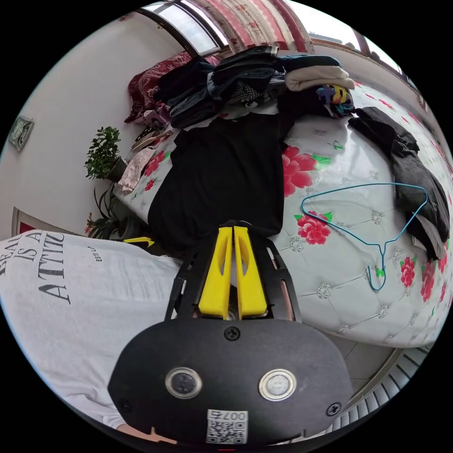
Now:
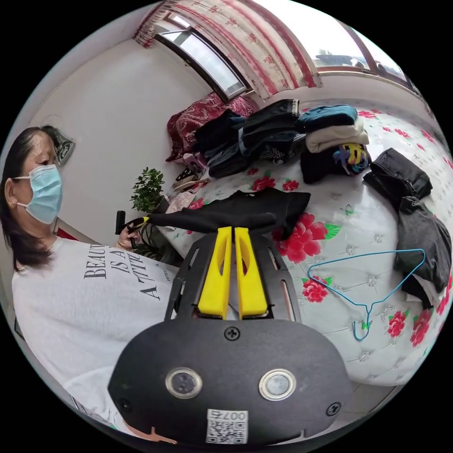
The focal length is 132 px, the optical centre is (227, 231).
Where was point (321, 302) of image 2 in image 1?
[324, 244]
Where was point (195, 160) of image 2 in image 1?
[157, 115]
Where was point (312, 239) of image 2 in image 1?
[299, 170]
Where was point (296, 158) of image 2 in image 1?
[271, 102]
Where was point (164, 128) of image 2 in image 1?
[125, 90]
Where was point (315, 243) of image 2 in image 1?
[304, 174]
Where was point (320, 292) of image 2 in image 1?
[320, 231]
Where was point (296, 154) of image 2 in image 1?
[271, 98]
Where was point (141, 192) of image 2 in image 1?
[95, 156]
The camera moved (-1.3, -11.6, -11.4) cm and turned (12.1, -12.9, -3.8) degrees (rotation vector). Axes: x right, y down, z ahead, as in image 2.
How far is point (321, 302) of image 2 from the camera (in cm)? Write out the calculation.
Same point in image 1: (324, 244)
Lens distortion: too large to triangulate
Estimated depth ≈ 29.3 cm
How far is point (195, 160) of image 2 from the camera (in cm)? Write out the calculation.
Same point in image 1: (157, 115)
Lens distortion: too large to triangulate
Estimated depth ≈ 121.6 cm
